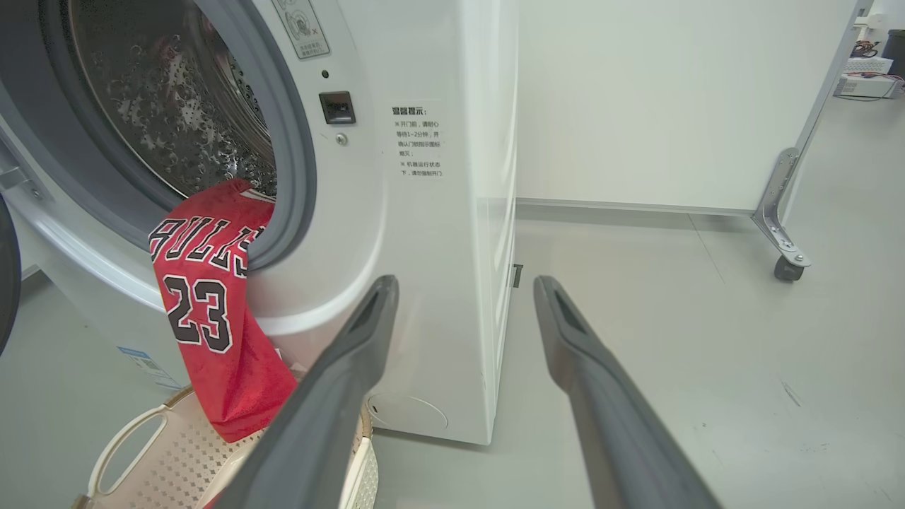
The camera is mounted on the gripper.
Which side of the wheel do I nudge, right or left, so it ends up closer to the middle of the image? Right.
The basket at (x=187, y=464) would linger in the frame longest under a pan in which direction, right or left? Left.
